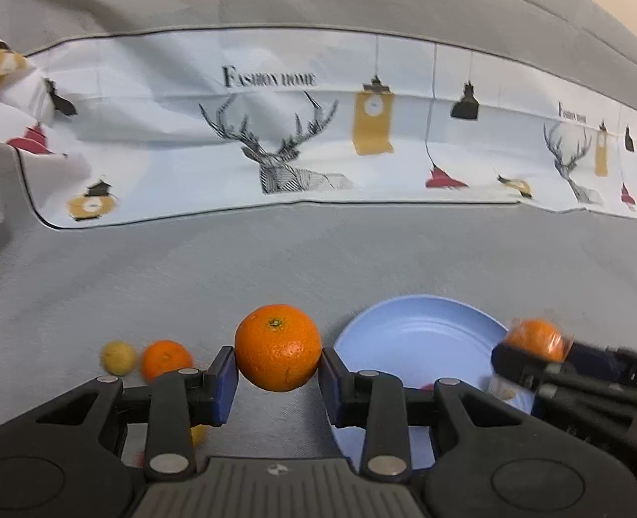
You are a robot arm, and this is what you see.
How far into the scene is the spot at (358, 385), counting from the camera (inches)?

About 4.1 inches.

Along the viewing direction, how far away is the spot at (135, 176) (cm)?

About 42.4 centimeters.

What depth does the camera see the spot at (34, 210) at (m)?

About 0.305 meters.

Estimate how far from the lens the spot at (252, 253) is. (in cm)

About 35.9 centimeters.

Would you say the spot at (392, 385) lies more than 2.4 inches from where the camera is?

Yes.

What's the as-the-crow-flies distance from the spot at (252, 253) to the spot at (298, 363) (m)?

About 0.236 meters.

